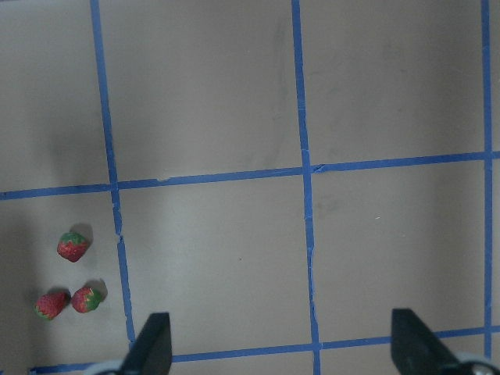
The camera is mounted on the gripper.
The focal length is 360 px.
- Left or right of the gripper: the strawberry at (x=49, y=305)?
- left
- find the forward offset of the strawberry at (x=49, y=305) from the fingertips along the tool axis
Answer in centimeters.
- 26.9 centimeters
